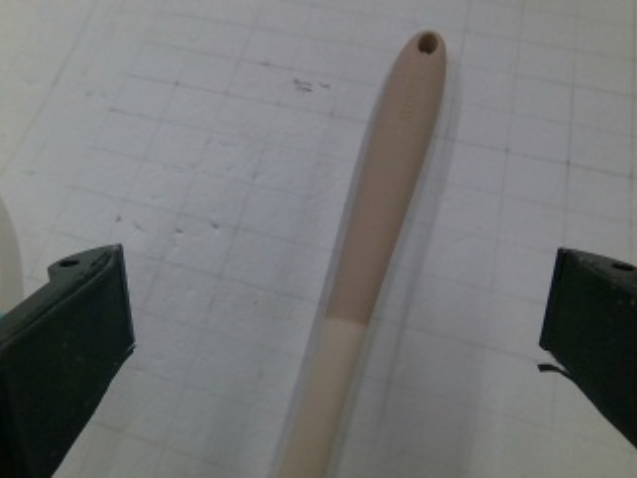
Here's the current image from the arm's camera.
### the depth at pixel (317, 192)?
17.0 cm

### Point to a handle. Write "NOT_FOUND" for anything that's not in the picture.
(381, 214)

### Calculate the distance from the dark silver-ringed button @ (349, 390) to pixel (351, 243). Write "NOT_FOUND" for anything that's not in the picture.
NOT_FOUND

